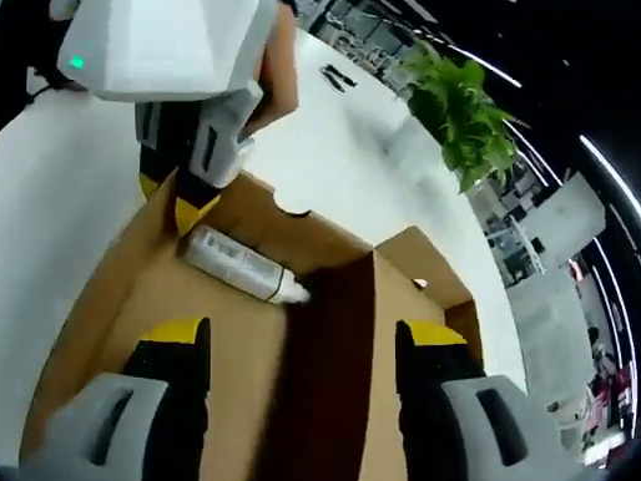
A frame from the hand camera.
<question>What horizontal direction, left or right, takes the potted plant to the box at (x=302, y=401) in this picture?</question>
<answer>left</answer>
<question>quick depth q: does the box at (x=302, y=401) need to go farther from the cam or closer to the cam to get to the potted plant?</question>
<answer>farther</answer>
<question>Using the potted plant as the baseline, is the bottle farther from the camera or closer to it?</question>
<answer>closer</answer>
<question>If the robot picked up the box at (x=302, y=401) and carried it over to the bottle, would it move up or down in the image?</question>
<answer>up</answer>
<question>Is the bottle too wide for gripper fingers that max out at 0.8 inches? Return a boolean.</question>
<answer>true</answer>
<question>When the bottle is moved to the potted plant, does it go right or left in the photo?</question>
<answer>right</answer>
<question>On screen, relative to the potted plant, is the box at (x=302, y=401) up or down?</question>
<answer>down</answer>
